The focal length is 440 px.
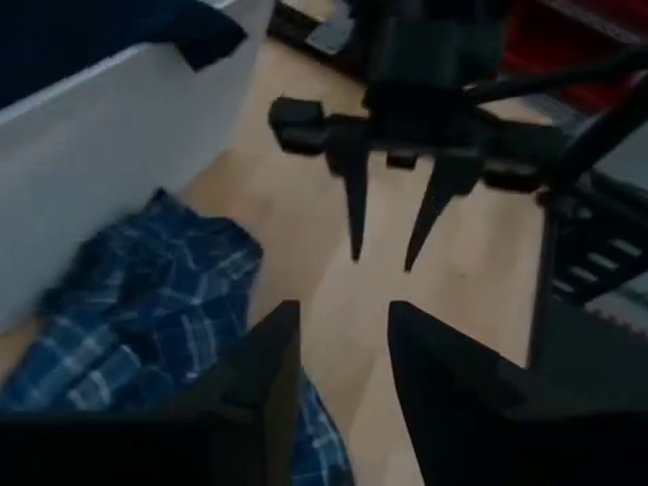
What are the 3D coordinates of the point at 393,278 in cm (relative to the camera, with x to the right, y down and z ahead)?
(8.0, 4.2, 51.3)

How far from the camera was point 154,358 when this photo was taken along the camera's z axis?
0.342 metres

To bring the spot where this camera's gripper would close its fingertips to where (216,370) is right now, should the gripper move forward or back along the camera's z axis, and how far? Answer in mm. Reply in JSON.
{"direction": "back", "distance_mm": 41}

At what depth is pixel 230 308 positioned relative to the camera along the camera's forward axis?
0.393 meters

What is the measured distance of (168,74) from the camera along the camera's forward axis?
1.011ft

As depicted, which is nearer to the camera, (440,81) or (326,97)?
(440,81)

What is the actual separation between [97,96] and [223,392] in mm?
256

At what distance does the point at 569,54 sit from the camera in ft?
5.870

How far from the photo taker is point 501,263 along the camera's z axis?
1.910 feet

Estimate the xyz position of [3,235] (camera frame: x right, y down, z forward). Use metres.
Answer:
(-0.206, -0.005, 0.270)

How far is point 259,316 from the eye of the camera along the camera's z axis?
0.435m

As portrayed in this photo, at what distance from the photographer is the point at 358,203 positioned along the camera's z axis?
0.290 metres

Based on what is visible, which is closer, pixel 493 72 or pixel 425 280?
pixel 493 72

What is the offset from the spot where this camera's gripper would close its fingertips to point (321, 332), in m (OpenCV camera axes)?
(-0.008, 0.072, 0.337)

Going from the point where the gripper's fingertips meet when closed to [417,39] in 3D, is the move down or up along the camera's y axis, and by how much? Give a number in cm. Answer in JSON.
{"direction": "up", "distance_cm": 12.9}

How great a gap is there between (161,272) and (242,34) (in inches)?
8.08

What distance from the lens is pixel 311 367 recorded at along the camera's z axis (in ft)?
1.386

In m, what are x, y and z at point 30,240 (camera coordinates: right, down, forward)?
(-0.208, -0.001, 0.300)

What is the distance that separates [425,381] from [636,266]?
2.699 feet

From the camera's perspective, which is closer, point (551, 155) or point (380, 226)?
point (551, 155)

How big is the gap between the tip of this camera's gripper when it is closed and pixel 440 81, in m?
0.179

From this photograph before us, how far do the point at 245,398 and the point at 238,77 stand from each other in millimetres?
409

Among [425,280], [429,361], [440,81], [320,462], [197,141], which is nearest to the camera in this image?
[429,361]

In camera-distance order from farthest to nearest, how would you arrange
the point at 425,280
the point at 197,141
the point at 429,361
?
1. the point at 425,280
2. the point at 197,141
3. the point at 429,361

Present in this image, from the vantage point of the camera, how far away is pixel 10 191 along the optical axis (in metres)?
0.248

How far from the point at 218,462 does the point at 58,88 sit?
0.254 m

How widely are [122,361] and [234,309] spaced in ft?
0.351
